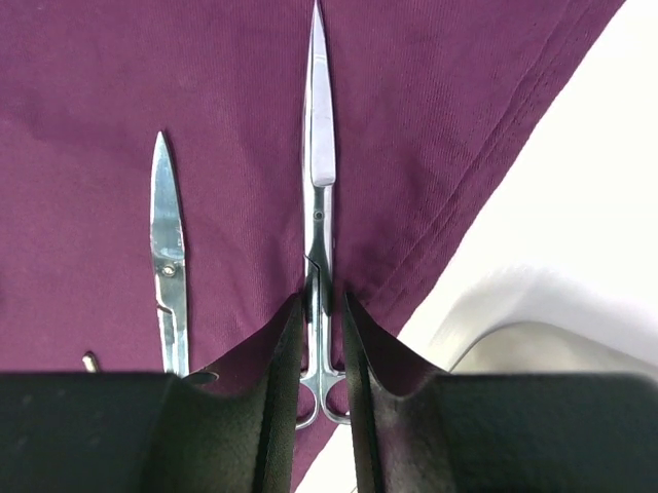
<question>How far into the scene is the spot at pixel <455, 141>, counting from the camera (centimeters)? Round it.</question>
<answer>12 cm</answer>
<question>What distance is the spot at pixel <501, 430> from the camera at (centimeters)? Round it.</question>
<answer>3 cm</answer>
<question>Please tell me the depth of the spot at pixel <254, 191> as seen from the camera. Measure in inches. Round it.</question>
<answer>5 in</answer>
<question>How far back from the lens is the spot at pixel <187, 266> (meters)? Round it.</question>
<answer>0.14 m</answer>
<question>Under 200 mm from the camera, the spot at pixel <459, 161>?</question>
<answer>yes</answer>
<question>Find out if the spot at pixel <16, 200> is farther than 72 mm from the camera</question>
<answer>yes</answer>
